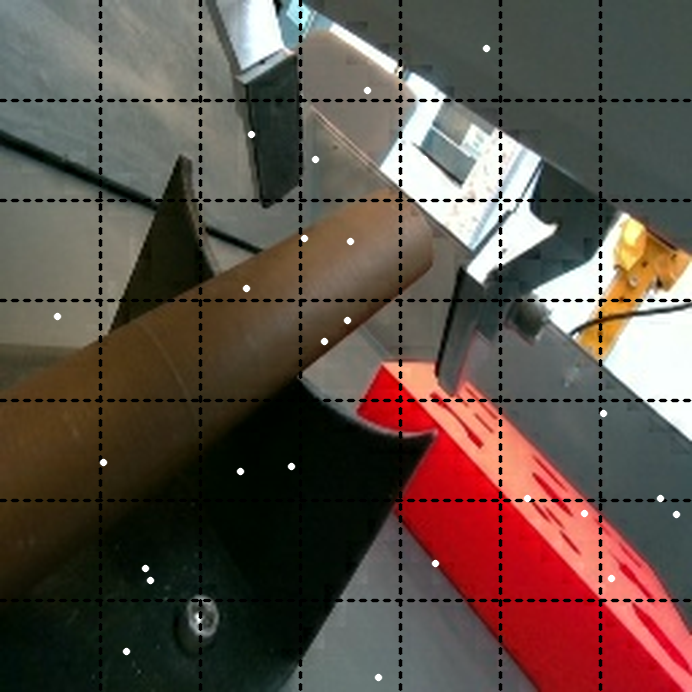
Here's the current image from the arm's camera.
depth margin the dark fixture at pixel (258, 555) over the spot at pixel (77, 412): 5.0 cm.
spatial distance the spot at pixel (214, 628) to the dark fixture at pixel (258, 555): 2.4 cm.
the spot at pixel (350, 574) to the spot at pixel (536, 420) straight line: 43.3 cm.
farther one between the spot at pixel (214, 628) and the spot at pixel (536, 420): The spot at pixel (536, 420).
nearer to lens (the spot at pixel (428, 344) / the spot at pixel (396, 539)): The spot at pixel (396, 539).
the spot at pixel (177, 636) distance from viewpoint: 10.9 cm.
